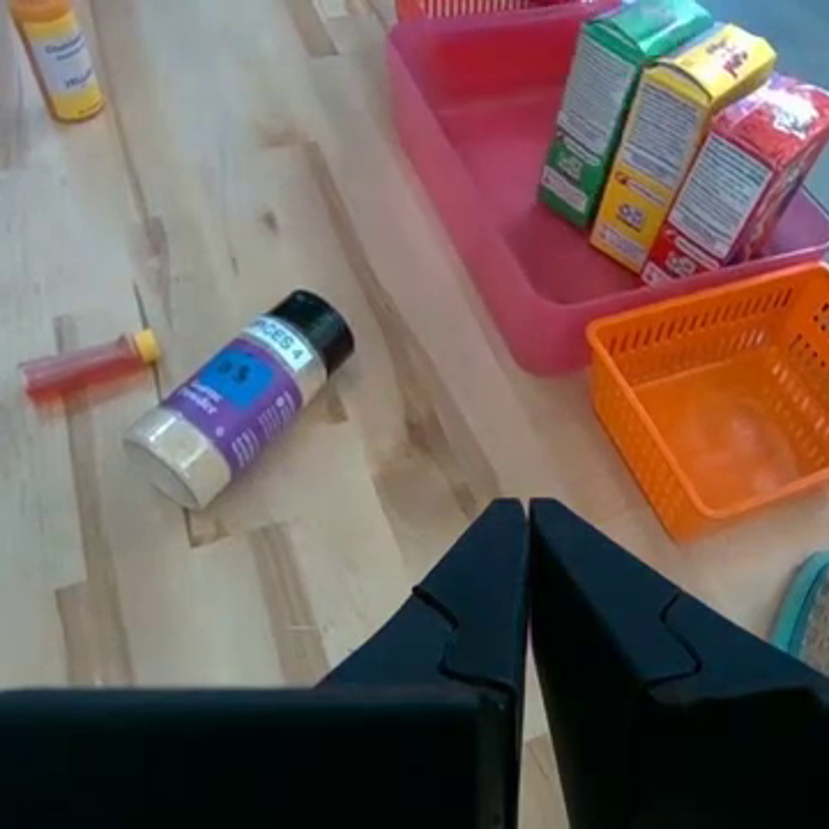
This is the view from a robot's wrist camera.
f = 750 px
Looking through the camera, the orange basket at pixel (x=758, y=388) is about 0.424 meters away.
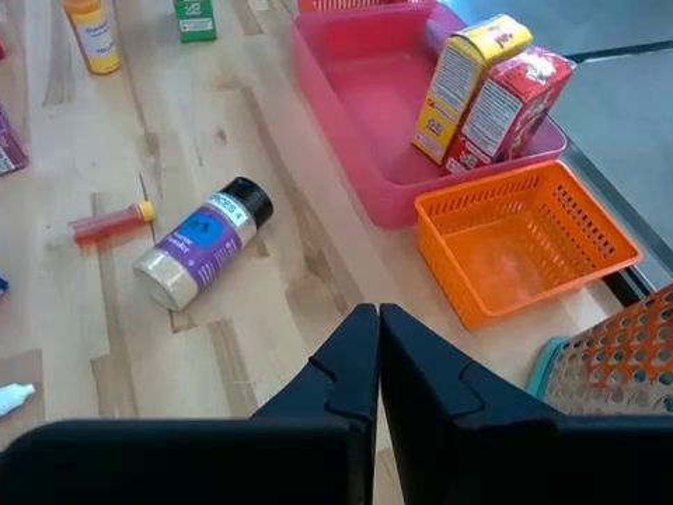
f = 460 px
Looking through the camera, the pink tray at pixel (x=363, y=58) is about 0.544 meters away.
